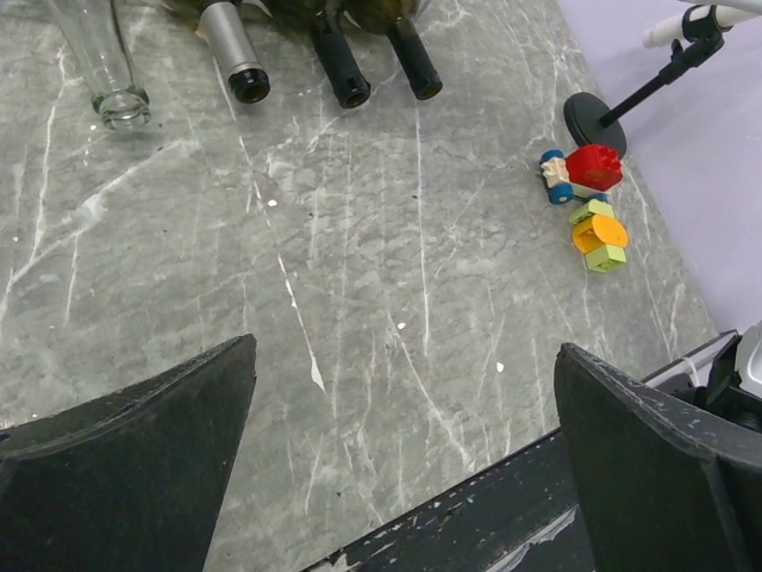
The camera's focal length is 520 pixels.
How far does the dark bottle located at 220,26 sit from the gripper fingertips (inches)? 13.3 in in a straight line.
